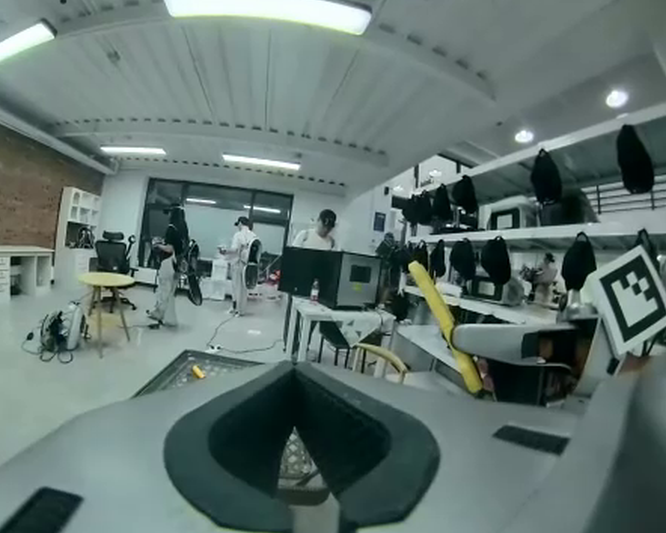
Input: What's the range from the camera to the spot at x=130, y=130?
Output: 218.5 cm.
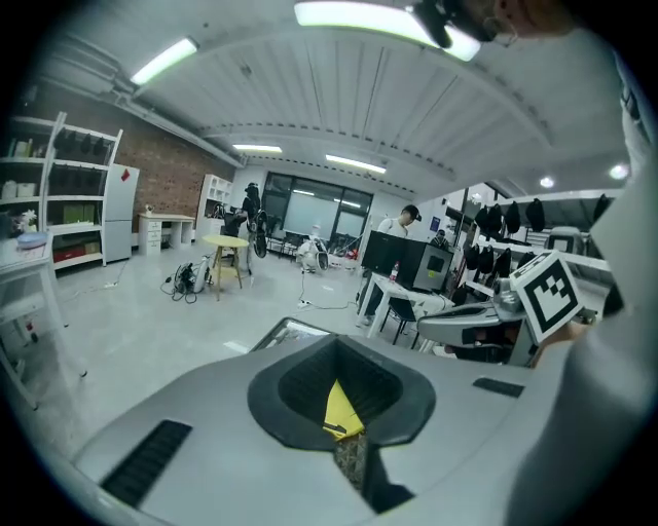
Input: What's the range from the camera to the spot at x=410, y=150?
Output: 226.2 cm.
